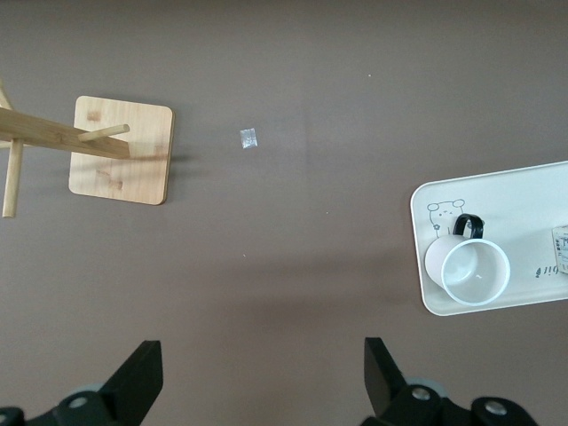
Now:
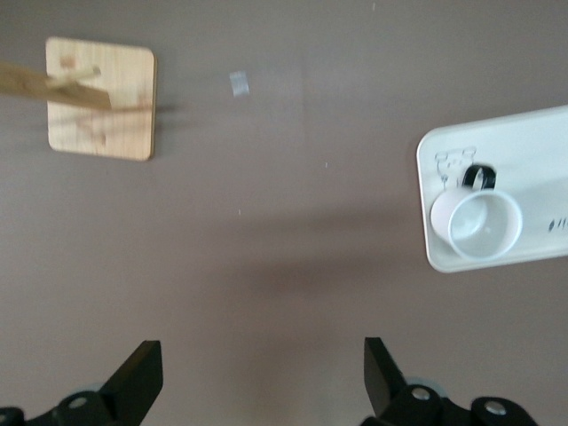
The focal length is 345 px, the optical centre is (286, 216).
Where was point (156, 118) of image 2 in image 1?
[170, 167]
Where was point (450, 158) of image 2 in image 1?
[441, 209]
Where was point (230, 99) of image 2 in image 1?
[239, 151]
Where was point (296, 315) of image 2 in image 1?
[297, 357]
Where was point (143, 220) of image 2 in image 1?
[152, 261]
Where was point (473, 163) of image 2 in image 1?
[462, 214]
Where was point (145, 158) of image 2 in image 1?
[158, 202]
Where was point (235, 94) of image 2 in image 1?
[244, 147]
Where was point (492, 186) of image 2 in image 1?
[480, 236]
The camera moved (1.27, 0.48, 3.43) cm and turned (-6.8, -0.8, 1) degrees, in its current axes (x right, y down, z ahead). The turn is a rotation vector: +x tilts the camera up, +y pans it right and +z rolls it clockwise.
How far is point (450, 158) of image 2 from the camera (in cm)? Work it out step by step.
In image 1: (441, 209)
Lens distortion: small
Without the rotation = (441, 209) rotated by (6.8, 0.8, -1) degrees = (448, 165)
Disparity in y = 165 - 158 = 7 px, too small to triangulate
Depth: about 50.7 cm
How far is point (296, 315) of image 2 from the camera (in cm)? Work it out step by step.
In image 1: (297, 357)
Lens distortion: small
Without the rotation = (297, 357) rotated by (6.8, 0.8, -1) degrees = (303, 311)
Disparity in x = 303 - 296 = 7 px, too small to triangulate
Depth: about 56.6 cm
